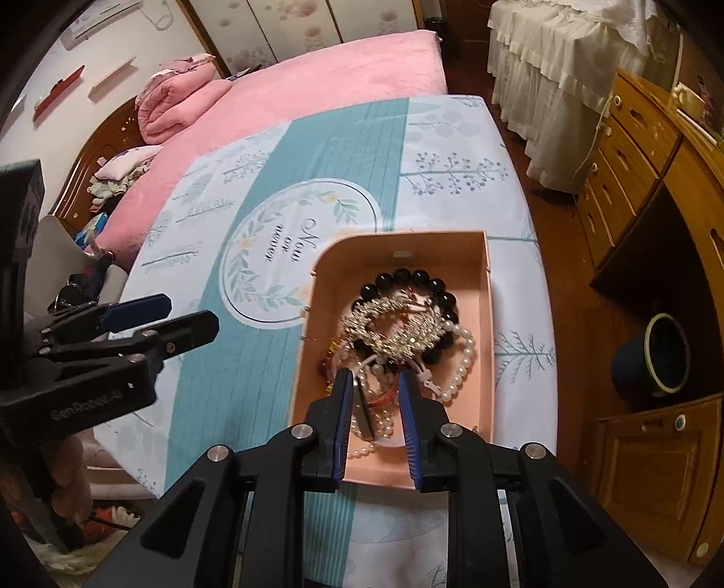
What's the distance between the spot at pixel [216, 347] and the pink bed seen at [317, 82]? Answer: Roughly 115.5 cm.
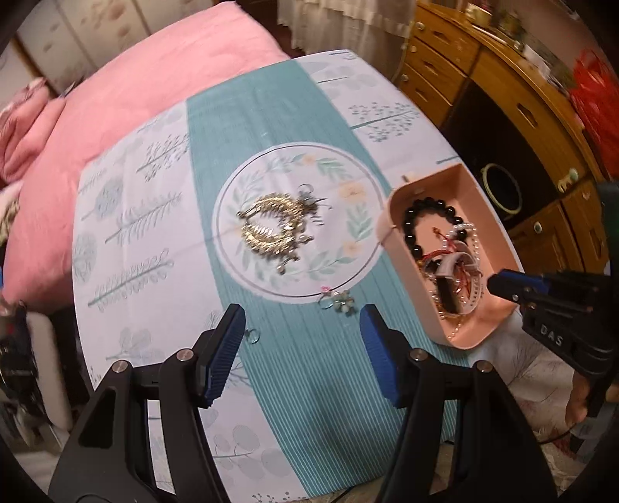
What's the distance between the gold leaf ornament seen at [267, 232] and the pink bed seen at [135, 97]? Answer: Roughly 88.6 cm.
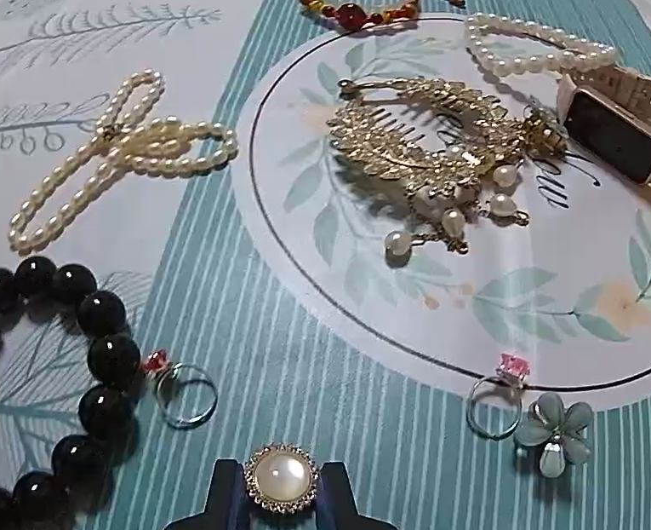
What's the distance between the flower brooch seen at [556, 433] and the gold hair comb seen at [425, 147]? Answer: Roughly 11.2 cm.
